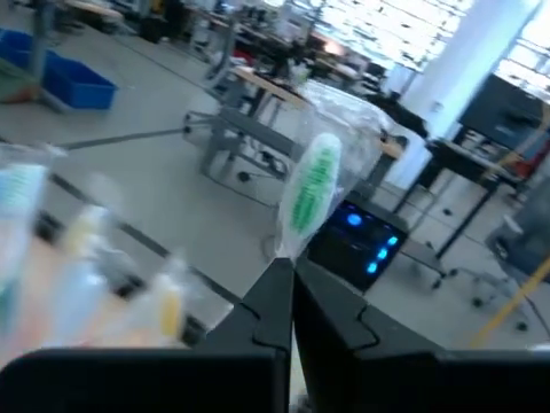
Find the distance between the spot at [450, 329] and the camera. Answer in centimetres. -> 246 centimeters
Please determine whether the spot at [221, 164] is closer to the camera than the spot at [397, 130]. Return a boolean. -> false
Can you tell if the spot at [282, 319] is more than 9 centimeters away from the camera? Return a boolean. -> false
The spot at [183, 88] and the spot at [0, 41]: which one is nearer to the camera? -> the spot at [0, 41]
